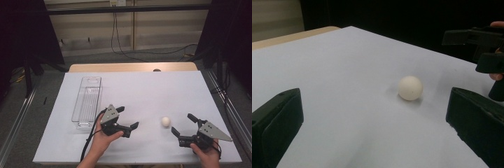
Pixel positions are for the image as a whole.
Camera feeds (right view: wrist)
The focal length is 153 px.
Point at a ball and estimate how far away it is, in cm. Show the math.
Position in the image: (409, 87)
Edge pixels: (398, 88), (423, 88)
Apparent size = 423 - 398 = 25 px
Actual size ≈ 3.9 cm
Depth = focal length · actual size / apparent size = 153 · 3.9 / 25 = 23.9 cm
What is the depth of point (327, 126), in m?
0.199
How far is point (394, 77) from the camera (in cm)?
31.7
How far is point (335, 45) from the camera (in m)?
0.420
